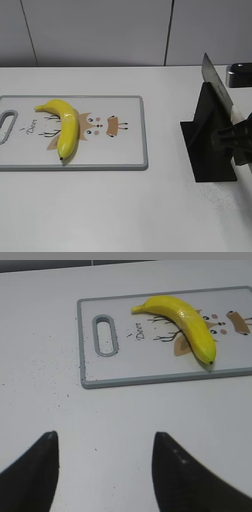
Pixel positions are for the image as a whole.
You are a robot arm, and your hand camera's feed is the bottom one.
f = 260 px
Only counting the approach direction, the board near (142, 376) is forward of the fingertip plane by 11.6 inches.
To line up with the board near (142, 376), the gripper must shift right.
